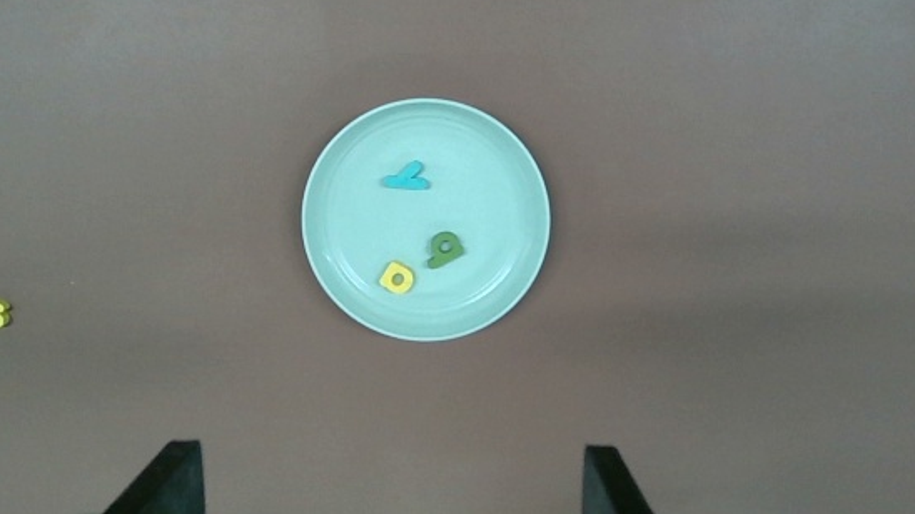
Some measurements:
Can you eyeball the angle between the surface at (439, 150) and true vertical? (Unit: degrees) 86 degrees
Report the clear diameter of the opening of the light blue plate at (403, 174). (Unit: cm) 18.8 cm
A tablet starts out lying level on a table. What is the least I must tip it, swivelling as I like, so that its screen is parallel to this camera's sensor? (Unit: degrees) 15 degrees
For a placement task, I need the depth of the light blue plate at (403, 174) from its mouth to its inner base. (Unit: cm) 1.9 cm
